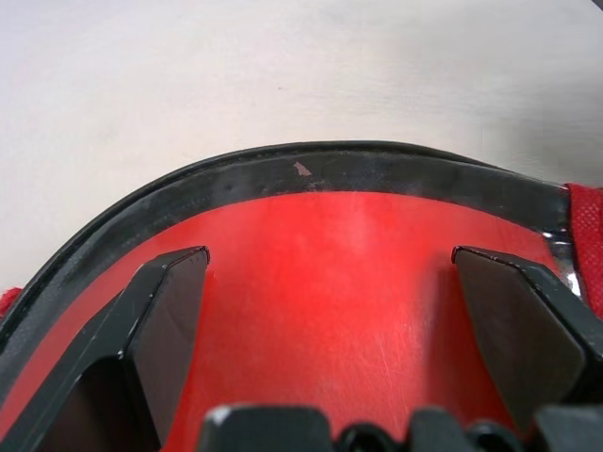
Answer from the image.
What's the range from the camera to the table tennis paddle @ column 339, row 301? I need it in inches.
4.0 inches
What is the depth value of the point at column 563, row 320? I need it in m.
0.063 metres
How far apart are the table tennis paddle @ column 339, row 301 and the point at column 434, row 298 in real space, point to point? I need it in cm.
2.6 centimetres
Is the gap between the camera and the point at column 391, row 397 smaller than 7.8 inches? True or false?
true
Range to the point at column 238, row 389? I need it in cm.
9.1 centimetres
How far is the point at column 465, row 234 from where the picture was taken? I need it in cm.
11.3 centimetres
